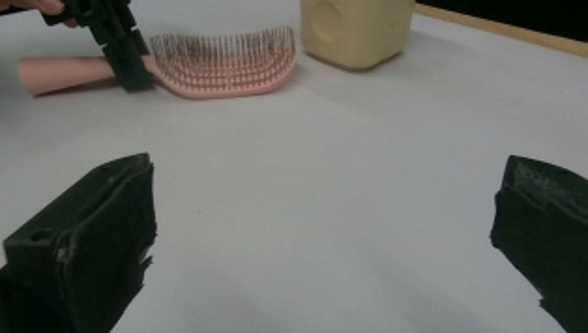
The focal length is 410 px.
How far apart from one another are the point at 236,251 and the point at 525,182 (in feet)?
0.486

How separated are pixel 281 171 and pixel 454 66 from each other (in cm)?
20.8

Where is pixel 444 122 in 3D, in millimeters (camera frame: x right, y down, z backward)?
(108, -32, -294)

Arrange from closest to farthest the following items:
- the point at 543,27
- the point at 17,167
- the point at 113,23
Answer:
the point at 17,167 < the point at 113,23 < the point at 543,27

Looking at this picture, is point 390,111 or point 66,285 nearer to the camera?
point 66,285

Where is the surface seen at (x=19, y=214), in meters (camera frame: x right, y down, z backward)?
(-0.154, 0.027, -0.224)

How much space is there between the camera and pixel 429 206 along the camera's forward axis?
0.228 metres

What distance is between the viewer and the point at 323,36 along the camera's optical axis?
1.152 ft

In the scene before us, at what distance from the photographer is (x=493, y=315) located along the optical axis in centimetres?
17.7

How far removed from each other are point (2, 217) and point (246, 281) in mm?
146

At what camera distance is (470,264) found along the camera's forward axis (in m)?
0.198

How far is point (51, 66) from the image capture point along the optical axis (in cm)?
31.8

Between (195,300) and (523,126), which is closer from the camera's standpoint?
(195,300)

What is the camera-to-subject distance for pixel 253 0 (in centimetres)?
51.8

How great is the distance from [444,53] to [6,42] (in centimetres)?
45.5

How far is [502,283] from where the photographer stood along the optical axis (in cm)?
18.9

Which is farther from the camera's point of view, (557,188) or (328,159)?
(328,159)

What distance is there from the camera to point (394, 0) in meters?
0.324

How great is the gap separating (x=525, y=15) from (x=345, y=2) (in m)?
1.665

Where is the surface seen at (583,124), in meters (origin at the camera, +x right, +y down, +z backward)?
(0.205, -0.030, -0.291)

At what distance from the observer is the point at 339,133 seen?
0.284m

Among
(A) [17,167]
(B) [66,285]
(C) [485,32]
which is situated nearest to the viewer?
(B) [66,285]

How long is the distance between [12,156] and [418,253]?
26.3 cm
